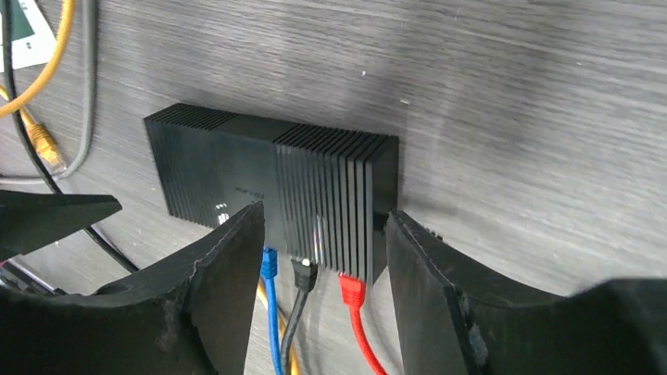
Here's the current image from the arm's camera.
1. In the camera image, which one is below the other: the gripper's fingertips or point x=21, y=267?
Point x=21, y=267
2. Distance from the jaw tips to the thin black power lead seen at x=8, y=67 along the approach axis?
0.159 m
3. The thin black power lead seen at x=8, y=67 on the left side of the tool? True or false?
True
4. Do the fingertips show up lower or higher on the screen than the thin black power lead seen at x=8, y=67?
Lower
